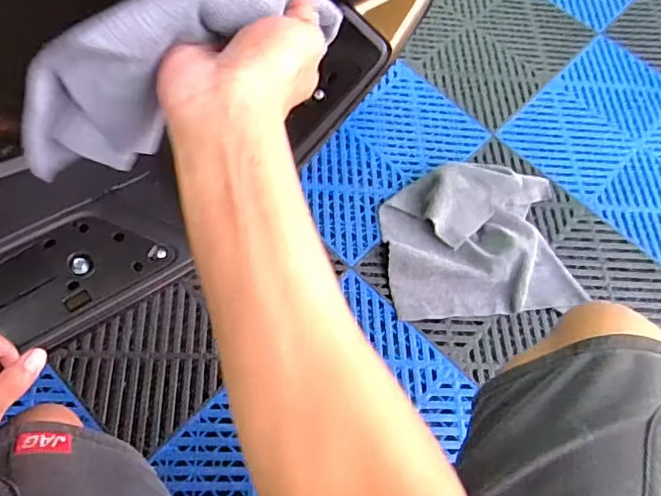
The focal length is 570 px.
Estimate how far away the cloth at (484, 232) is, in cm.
88.0
